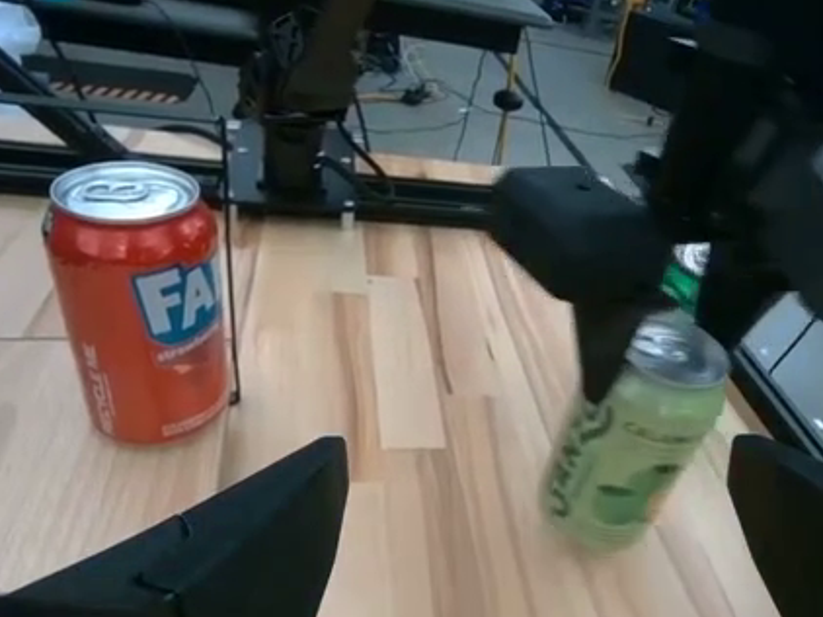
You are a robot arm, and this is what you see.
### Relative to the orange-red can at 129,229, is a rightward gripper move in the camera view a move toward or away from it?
away from

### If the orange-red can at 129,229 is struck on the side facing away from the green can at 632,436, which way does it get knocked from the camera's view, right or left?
right

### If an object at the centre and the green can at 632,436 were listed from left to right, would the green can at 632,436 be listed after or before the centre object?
after

